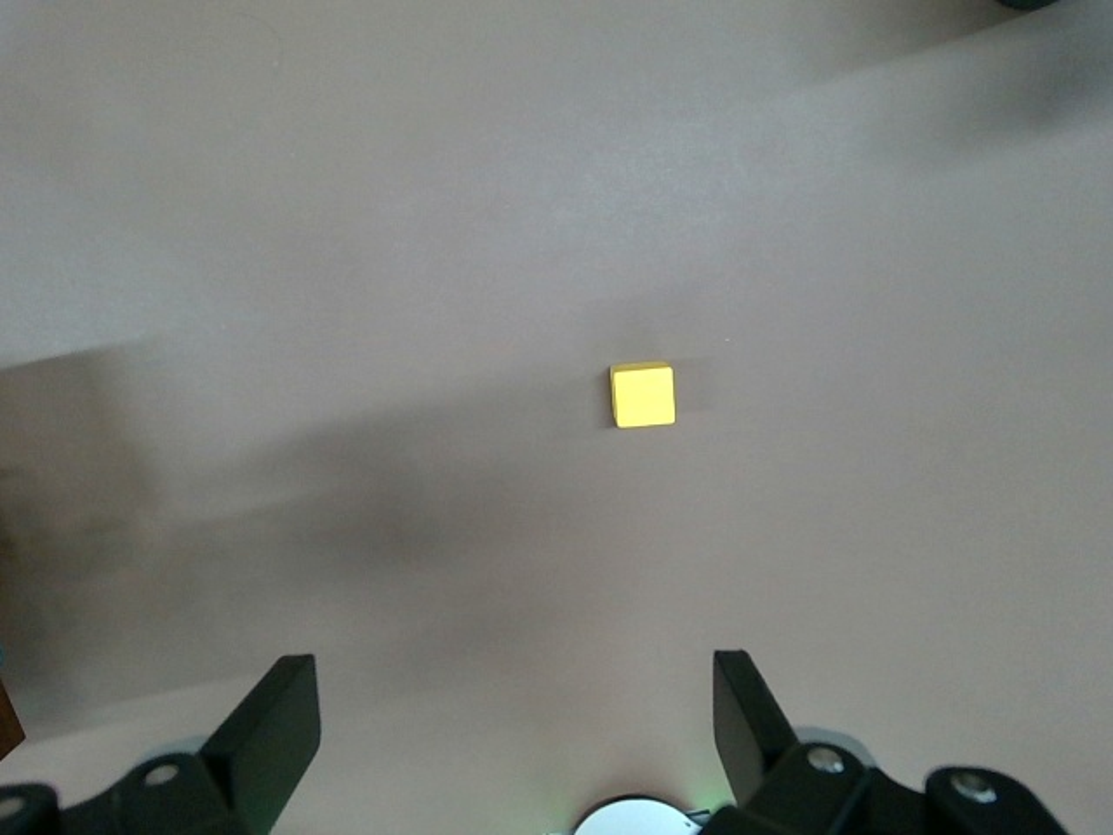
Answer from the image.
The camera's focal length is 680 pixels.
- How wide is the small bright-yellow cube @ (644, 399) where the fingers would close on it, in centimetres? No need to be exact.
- 5 cm.
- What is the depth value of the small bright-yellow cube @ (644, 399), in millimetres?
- 577 mm.
